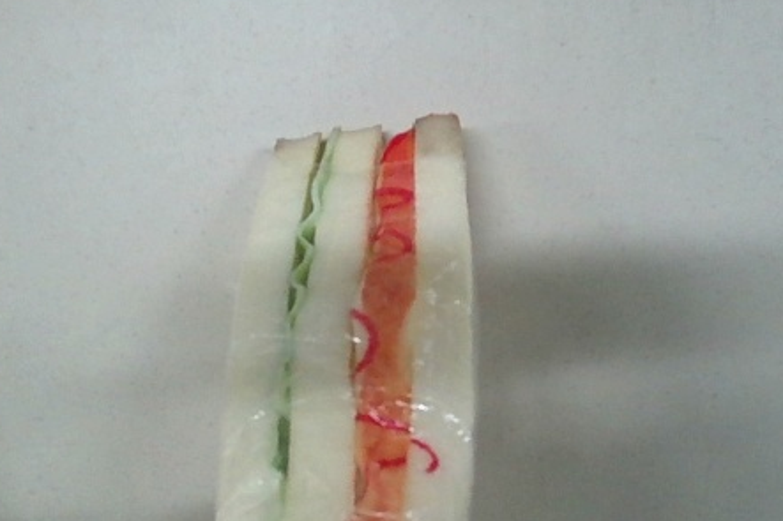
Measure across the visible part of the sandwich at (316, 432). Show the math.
Physical span ≈ 4.5 cm
Opposite edges: (222, 429), (473, 439)
Apparent span = √((473 − 222)² + (439 − 429)²) = 251 px
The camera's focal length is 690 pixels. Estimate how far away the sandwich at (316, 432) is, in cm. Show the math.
Distance from the camera = focal length × physical span ÷ apparent span = 690 × 4.5 ÷ 251 = 12.4 cm
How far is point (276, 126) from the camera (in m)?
0.180
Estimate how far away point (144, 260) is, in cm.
18.9
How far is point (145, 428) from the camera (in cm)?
20.0
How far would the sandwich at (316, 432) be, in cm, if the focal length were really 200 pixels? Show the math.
Distance from the camera = focal length × physical span ÷ apparent span = 200 × 4.5 ÷ 251 = 3.6 cm
